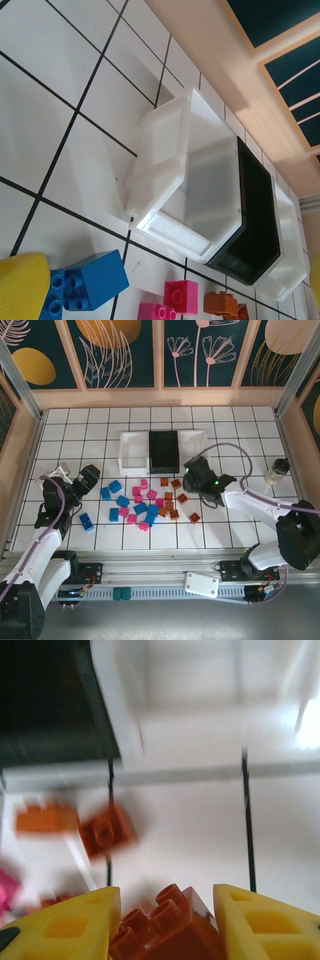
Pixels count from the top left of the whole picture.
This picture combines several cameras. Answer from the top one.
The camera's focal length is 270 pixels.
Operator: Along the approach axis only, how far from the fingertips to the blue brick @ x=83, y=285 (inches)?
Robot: 2.6 inches.
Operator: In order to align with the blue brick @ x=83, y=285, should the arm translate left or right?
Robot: Left.
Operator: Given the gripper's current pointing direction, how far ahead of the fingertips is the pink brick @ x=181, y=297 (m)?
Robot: 0.122 meters.
